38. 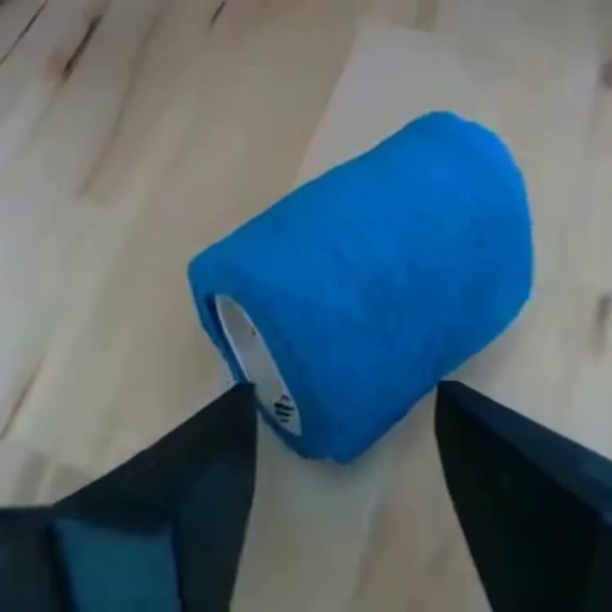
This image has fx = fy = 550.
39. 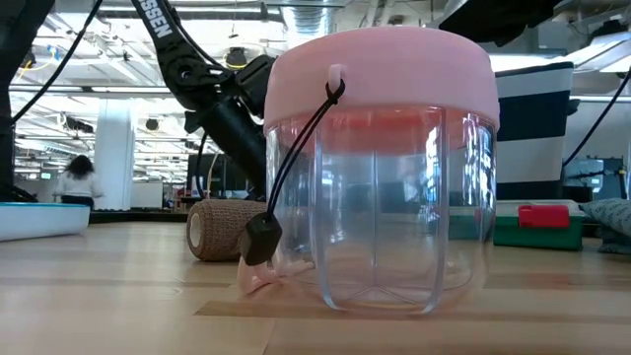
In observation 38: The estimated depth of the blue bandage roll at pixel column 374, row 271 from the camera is 3.7 in.
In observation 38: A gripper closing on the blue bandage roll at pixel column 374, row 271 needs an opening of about 1.8 in.
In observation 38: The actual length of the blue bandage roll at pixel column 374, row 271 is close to 2.7 in.
